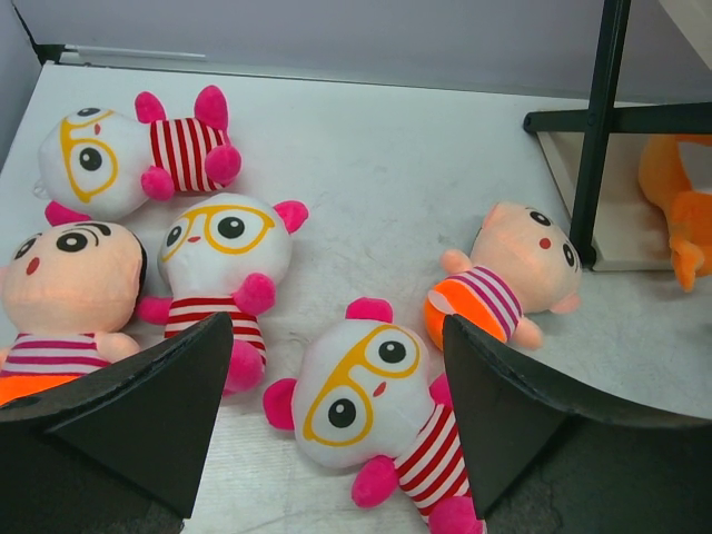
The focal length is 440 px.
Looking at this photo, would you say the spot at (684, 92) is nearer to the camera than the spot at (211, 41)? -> no
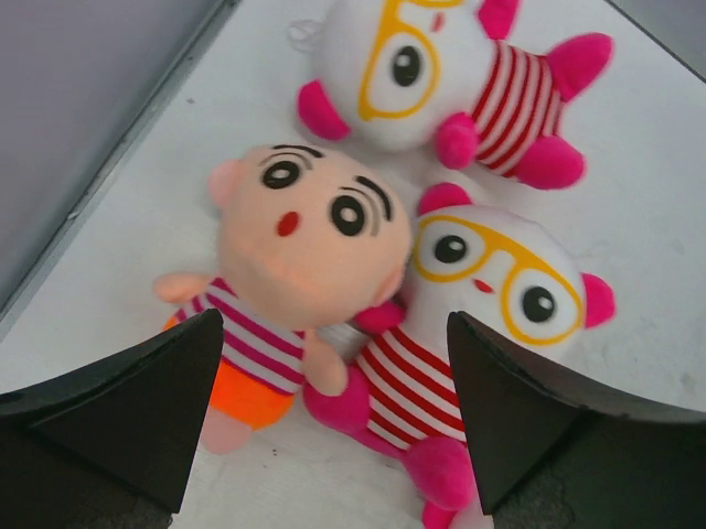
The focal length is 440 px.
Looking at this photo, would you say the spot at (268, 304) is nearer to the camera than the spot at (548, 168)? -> yes
